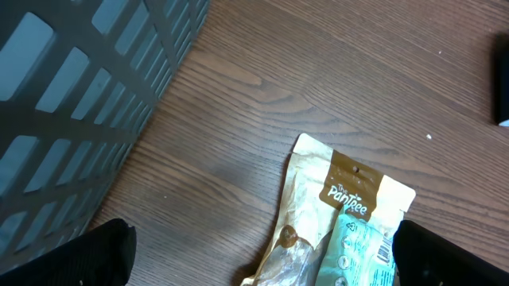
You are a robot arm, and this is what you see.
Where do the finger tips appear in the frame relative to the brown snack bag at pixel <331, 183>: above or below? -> below
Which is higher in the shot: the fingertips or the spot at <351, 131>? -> the spot at <351, 131>
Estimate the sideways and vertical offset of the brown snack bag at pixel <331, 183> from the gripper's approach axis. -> 82 mm to the right, 90 mm down
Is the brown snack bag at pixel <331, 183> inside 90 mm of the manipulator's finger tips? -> no
